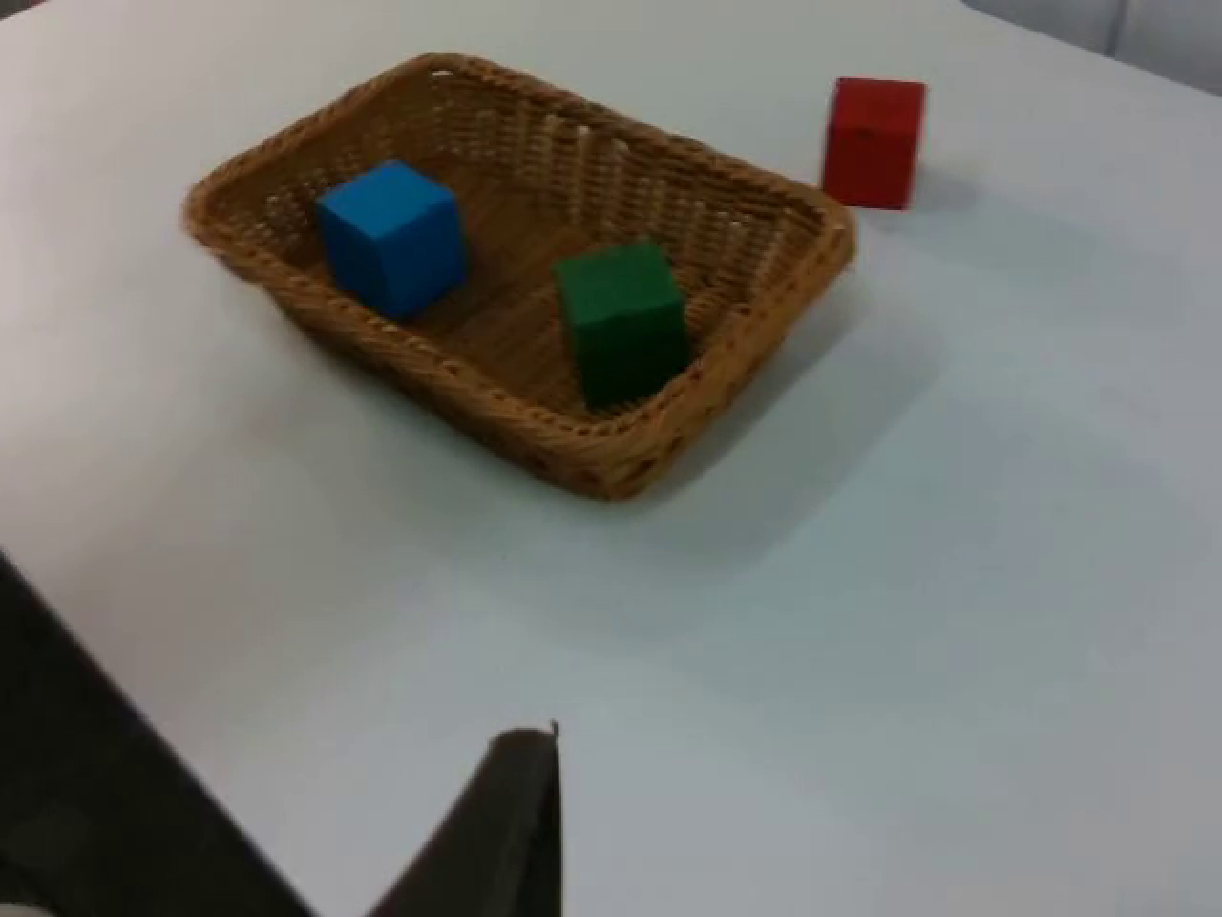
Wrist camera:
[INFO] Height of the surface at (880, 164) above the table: 29 millimeters
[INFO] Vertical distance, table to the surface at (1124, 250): 0 millimeters
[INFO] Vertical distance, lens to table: 389 millimeters
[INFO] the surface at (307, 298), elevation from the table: 61 millimeters
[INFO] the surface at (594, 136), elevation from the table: 56 millimeters
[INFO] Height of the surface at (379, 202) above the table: 61 millimeters
